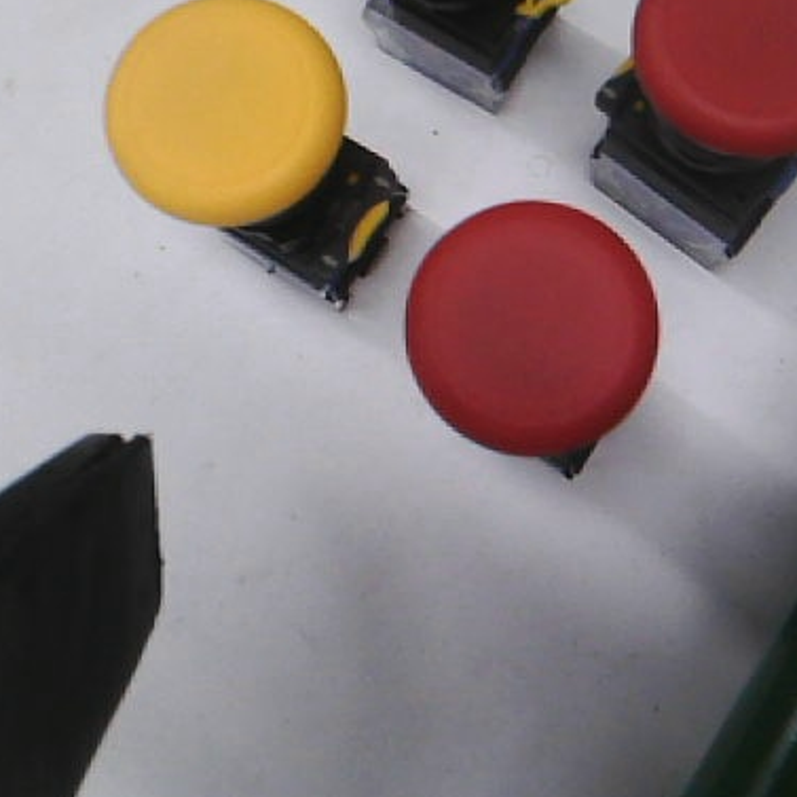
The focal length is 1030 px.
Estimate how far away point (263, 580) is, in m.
0.219
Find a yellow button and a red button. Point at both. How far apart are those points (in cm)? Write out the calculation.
Yellow button: at (227, 94), depth: about 16.4 cm
Red button: at (531, 305), depth: about 15.4 cm
Offset across the image: about 5.8 cm
Depth offset = 16.4 - 15.4 = 1.0 cm
Straight-line distance = sqrt(offset across the image^2 + depth offset^2) = sqrt(5.8^2 + 1.0^2) = 5.9 cm
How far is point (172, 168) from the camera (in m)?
0.162
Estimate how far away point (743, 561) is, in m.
0.216
